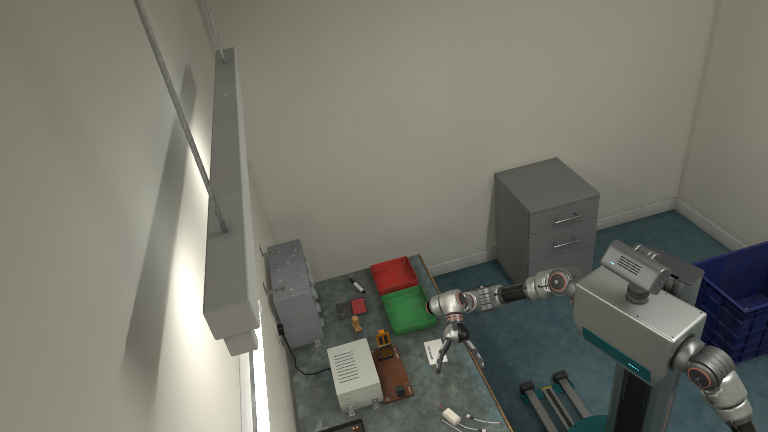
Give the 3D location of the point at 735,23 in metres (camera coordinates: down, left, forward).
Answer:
(-1.139, -2.080, 3.114)

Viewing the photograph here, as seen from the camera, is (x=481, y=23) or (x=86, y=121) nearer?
(x=86, y=121)

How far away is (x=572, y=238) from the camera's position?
323.1cm

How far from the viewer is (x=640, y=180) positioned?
3.813 metres

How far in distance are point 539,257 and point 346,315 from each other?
138.6 cm

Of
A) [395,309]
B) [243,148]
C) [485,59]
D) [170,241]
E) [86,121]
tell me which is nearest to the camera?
[86,121]

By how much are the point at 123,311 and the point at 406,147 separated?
2.599 m

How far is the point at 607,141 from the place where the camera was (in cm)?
355.1

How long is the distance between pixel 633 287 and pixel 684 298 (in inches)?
7.88

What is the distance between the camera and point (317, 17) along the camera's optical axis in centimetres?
267.2

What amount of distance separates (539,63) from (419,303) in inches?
64.70

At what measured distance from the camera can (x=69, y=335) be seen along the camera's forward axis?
1.777ft

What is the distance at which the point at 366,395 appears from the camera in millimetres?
2036

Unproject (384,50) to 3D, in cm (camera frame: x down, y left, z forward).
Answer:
(-89.5, -0.3, 284.7)

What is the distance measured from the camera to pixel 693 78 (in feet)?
11.342

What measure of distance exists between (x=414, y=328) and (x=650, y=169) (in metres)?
2.437

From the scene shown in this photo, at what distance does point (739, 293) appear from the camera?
3.178 meters

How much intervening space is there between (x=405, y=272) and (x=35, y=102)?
7.186 ft

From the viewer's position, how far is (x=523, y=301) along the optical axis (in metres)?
3.457

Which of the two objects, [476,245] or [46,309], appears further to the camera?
[476,245]

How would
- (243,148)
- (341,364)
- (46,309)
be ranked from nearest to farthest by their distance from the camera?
(46,309) → (243,148) → (341,364)

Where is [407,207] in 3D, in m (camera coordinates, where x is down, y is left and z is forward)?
(-0.055, -0.153, 3.424)

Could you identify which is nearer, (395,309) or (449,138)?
(395,309)
